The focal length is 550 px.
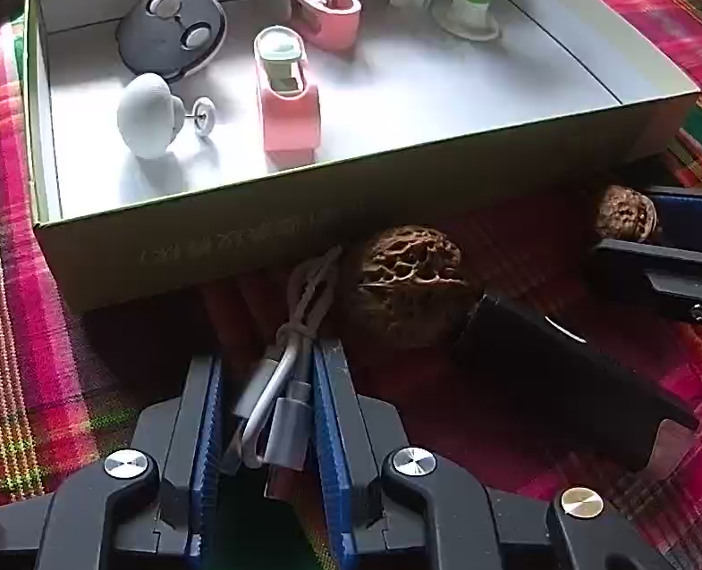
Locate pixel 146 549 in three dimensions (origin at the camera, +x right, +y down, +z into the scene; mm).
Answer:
(-26, 37, 66)

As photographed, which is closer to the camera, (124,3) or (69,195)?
(69,195)

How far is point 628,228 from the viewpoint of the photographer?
147mm

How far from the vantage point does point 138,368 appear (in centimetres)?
12.6

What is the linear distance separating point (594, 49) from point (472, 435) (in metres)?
0.195

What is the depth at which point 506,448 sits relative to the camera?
13.1 centimetres

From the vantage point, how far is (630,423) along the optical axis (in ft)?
0.372

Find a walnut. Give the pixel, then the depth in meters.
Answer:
(404,289), 0.121 meters

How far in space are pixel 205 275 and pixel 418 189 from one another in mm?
60

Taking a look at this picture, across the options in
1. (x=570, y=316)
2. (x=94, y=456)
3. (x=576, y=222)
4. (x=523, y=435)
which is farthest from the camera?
(x=576, y=222)

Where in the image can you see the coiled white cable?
(288, 388)

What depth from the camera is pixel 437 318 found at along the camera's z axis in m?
0.125

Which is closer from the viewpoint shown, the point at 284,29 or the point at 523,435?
the point at 523,435

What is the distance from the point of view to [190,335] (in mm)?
134

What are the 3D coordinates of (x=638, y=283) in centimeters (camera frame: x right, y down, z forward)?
(8.1, 0.2, 14.0)

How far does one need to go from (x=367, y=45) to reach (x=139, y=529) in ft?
0.663

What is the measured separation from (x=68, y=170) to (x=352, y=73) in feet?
0.368

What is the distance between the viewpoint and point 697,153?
0.720 ft

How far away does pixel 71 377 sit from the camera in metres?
0.121
